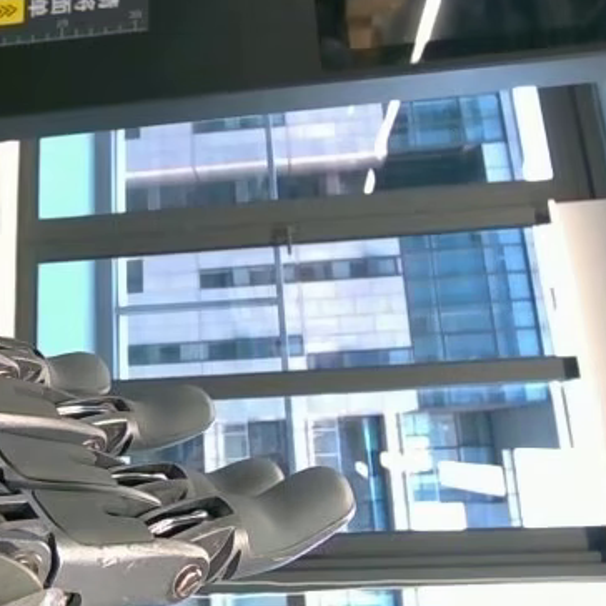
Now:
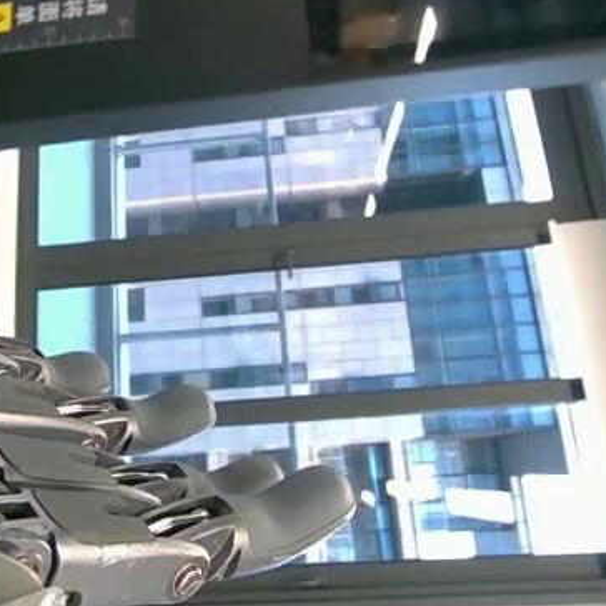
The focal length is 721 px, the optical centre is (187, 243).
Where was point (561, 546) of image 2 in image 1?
[551, 520]
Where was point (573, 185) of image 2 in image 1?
[574, 165]
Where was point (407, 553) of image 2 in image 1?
[398, 524]
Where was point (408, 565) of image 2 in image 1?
[400, 536]
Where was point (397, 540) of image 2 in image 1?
[389, 511]
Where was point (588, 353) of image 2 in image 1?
[583, 333]
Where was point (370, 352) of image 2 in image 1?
[366, 326]
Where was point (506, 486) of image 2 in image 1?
[498, 460]
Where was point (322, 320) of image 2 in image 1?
[319, 293]
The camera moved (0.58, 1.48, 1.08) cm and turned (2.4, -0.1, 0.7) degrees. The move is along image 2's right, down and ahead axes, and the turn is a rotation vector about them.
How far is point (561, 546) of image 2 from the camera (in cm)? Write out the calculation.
Match in image 1: (551, 520)
Lens distortion: small
Without the rotation = (551, 520) rotated by (-2.4, 0.1, -0.7) degrees = (562, 551)
Disparity in y = 551 − 546 = 5 px, too small to triangulate
Estimated depth ≈ 204.3 cm
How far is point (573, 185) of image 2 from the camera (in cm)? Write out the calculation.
Match in image 1: (574, 165)
Lens distortion: small
Without the rotation = (574, 165) rotated by (-2.4, 0.1, -0.7) degrees = (573, 191)
Disparity in y = 191 − 185 = 6 px, too small to triangulate
Estimated depth ≈ 233.5 cm
